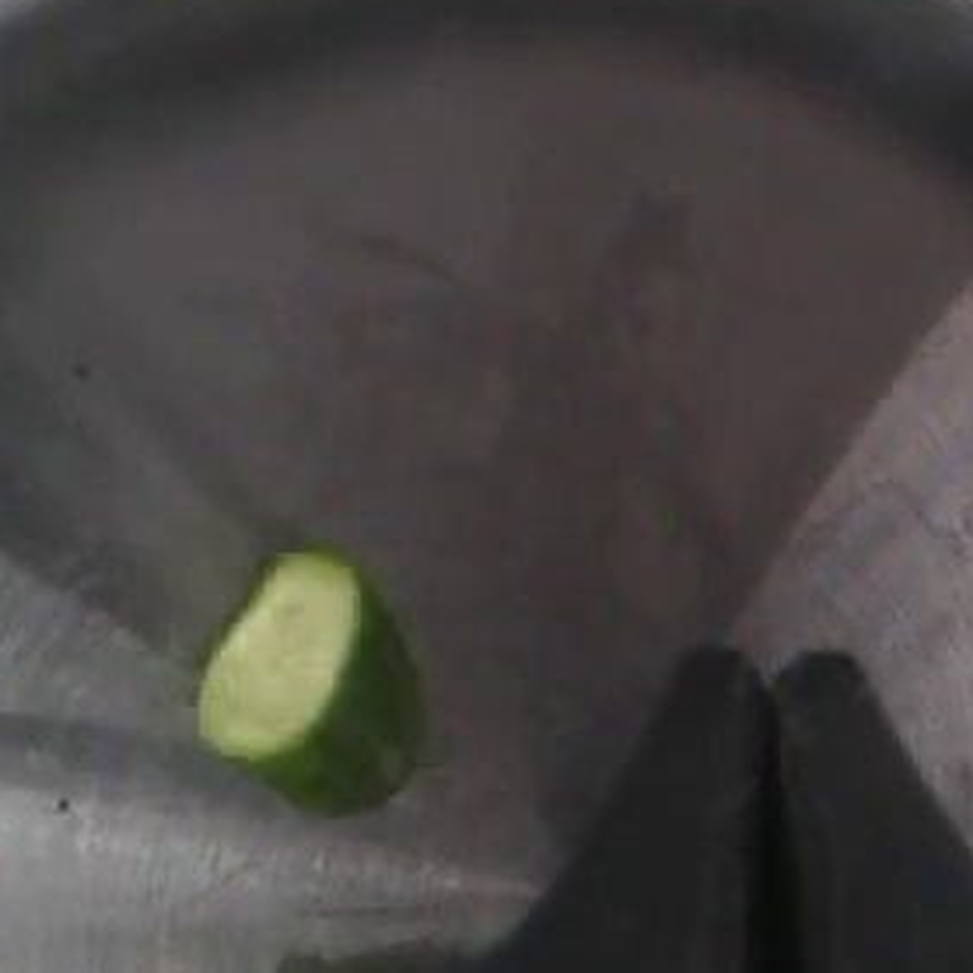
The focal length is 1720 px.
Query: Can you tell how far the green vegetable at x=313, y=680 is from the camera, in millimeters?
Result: 196 mm
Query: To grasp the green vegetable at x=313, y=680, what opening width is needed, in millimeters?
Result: 27 mm
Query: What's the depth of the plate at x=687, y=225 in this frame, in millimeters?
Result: 228 mm
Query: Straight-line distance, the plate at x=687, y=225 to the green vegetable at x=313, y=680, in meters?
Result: 0.075 m
